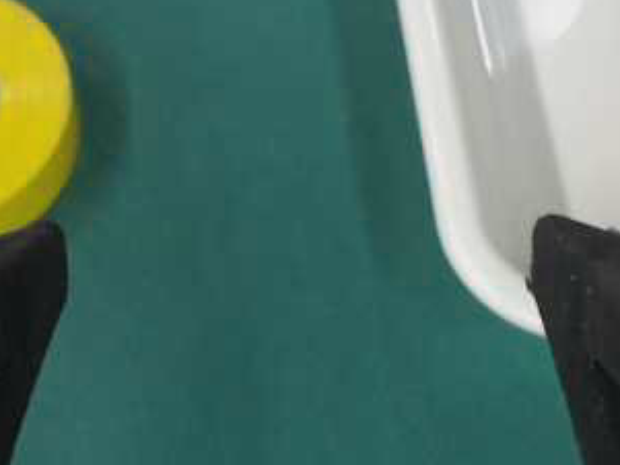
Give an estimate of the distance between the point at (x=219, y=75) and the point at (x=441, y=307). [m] roughly 0.089 m
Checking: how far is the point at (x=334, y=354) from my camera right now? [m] roughly 0.324 m
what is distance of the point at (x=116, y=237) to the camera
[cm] roughly 33.7 cm
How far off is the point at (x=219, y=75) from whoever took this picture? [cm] roughly 36.0 cm
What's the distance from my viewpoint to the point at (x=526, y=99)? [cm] roughly 35.8 cm
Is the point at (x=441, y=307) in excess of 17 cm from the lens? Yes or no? yes
